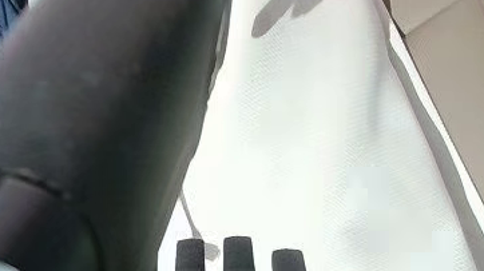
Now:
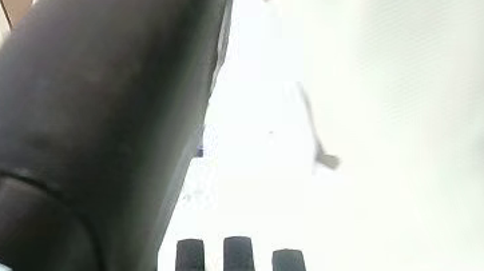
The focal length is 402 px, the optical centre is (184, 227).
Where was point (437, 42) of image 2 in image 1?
[293, 131]
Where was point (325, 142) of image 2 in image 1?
[194, 228]
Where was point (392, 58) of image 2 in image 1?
[253, 145]
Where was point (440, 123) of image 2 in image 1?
[303, 211]
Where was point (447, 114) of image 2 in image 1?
[308, 202]
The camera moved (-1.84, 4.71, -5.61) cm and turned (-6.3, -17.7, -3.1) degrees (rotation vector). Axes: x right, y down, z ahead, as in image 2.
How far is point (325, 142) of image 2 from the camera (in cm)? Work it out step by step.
Same point in image 1: (194, 228)
Lens distortion: small
Without the rotation = (194, 228) rotated by (6.3, 17.7, 3.1) degrees = (325, 186)
Shift in y = 186 − 142 = 44 px
Pixels from centre = 186 − 227 = -41 px
Depth = (focal length × move down − pixels from centre × move ahead) / shift = (402 × 4.71 − (-41) × (-5.61)) / 44 = (1893.42 − 230.01) / 44 = 1663.41 / 44 = 37.8 cm
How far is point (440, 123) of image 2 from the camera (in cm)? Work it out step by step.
Same point in image 1: (303, 211)
Lens distortion: small
Without the rotation = (303, 211) rotated by (6.3, 17.7, 3.1) degrees = (462, 171)
Shift in y = 171 − 123 = 48 px
Pixels from centre = 171 − 227 = -56 px
Depth = (focal length × move down − pixels from centre × move ahead) / shift = (402 × 4.71 − (-56) × (-5.61)) / 48 = (1893.42 − 314.16) / 48 = 1579.26 / 48 = 32.9 cm
